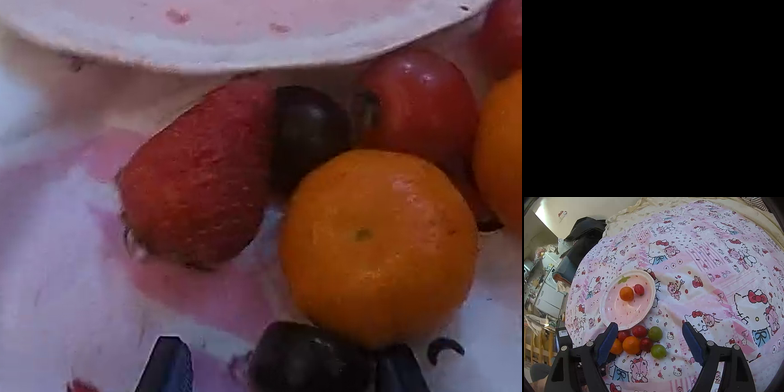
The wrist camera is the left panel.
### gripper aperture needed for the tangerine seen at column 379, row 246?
around 4.2 centimeters

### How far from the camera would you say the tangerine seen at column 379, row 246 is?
around 10.7 centimeters

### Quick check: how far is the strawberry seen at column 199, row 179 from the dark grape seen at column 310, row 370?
around 4.4 centimeters

